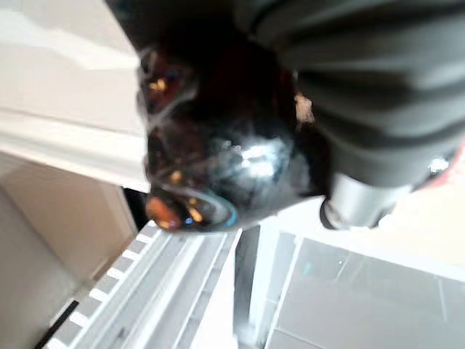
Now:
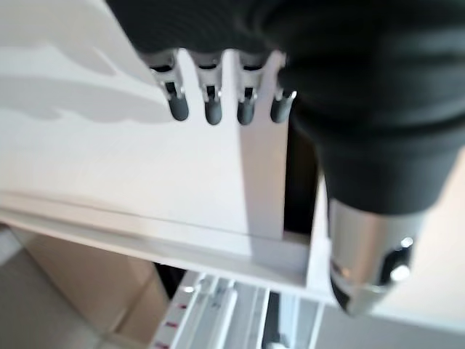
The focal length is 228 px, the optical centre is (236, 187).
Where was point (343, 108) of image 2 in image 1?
on the gripper
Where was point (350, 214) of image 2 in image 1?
on the gripper
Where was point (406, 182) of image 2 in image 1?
on the gripper
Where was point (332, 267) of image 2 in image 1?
on the gripper
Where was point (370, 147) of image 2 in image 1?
on the gripper
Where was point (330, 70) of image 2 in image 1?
on the gripper
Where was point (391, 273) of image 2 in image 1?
on the gripper
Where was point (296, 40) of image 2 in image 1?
on the gripper
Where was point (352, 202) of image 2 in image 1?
on the gripper
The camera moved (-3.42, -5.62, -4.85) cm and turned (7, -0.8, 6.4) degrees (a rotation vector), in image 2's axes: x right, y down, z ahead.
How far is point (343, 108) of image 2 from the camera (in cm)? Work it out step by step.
Same point in image 1: it moves with the camera, so can't triangulate
Depth by eye ≈ 5.1 cm
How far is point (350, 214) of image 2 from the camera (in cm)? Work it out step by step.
Same point in image 1: it moves with the camera, so can't triangulate
Depth by eye ≈ 6.3 cm
